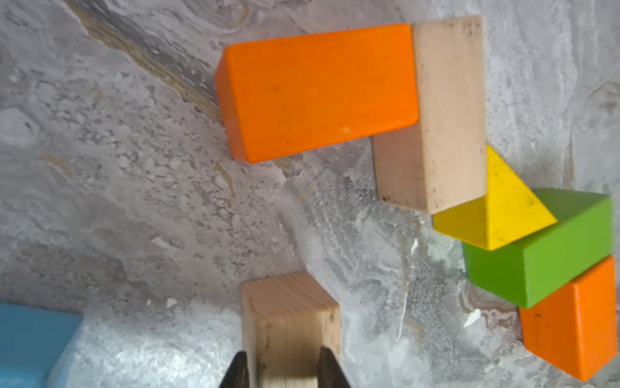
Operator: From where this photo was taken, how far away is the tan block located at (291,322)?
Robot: Around 8.8 cm
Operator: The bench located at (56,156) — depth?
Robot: Around 8.1 cm
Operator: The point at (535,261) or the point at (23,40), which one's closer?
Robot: The point at (23,40)
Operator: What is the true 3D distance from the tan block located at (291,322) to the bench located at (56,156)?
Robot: Around 8.5 cm
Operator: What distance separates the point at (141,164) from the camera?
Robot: Around 9.0 cm
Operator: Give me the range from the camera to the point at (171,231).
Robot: Around 9.7 cm
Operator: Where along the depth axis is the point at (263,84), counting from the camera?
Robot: Around 7.6 cm
